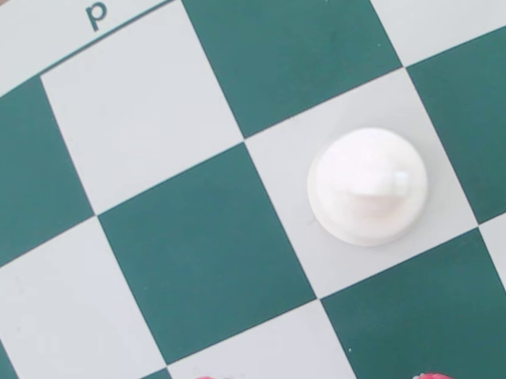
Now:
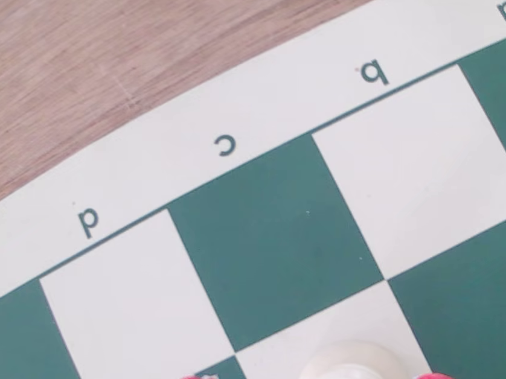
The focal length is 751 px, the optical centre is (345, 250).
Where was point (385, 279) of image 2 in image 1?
[404, 67]
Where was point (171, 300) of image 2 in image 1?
[180, 89]
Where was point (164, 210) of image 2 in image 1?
[177, 0]
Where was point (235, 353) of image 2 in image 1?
[244, 140]
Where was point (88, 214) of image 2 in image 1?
[96, 8]
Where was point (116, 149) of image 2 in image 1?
out of view
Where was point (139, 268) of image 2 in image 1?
[147, 58]
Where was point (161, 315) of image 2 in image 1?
[169, 104]
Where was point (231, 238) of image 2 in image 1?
[246, 24]
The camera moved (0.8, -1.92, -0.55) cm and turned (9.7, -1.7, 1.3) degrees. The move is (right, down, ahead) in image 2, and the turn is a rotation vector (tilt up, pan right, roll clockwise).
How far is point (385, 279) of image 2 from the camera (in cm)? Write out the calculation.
Same point in image 1: (404, 67)
Lens distortion: too large to triangulate
Depth ≈ 16.4 cm
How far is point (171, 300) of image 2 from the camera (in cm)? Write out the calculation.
Same point in image 1: (180, 89)
Lens distortion: too large to triangulate
Depth ≈ 16.6 cm
